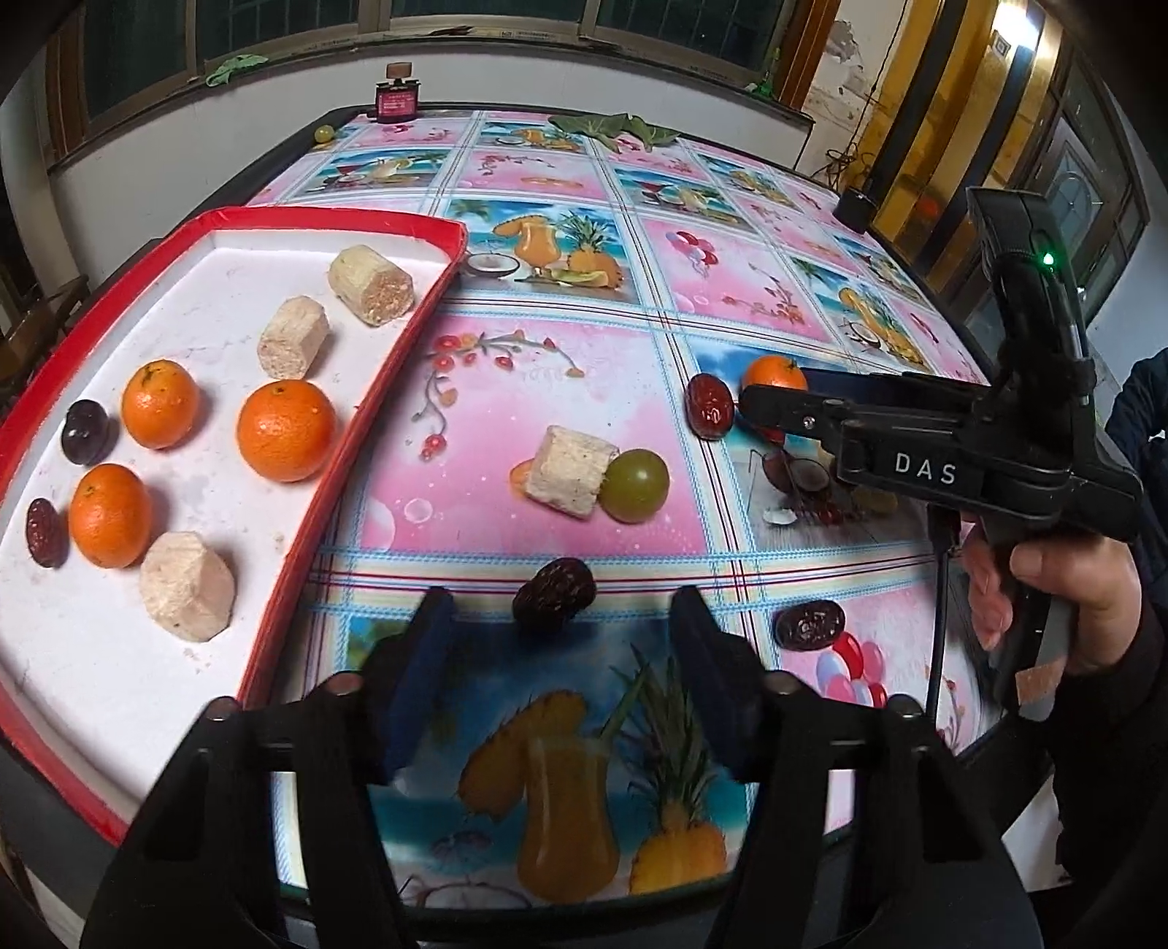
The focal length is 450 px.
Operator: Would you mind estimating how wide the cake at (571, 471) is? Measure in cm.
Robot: 2.4 cm
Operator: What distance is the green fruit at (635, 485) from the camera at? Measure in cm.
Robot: 14.5 cm
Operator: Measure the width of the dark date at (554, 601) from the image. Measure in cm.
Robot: 1.7 cm
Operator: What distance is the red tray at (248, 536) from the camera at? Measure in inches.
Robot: 5.0 in
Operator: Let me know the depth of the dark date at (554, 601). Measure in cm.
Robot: 12.7 cm
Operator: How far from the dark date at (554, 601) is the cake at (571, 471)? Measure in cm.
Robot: 4.1 cm
